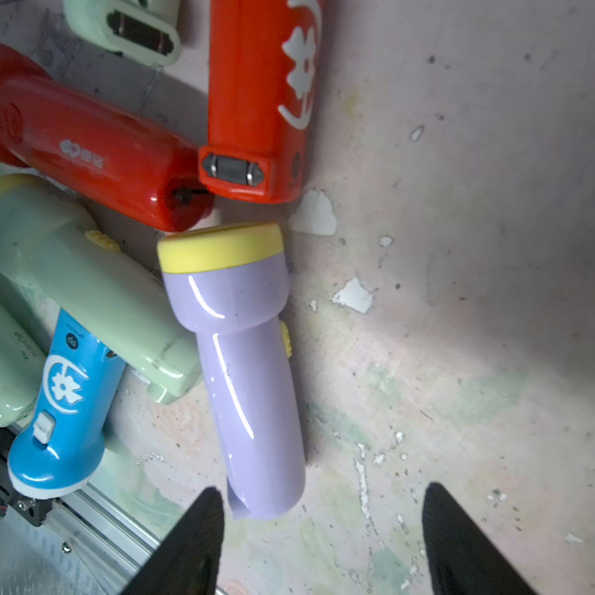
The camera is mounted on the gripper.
(1) In the direction the gripper is pointing, how far off is the lilac flashlight at 241,361? A rough figure will do.
Solution: Approx. 0.04 metres.
(2) what's the in-plane offset to the lilac flashlight at 241,361 from the tool tip's line
A rough figure will do.
Solution: 0.03 metres left / 0.01 metres up.
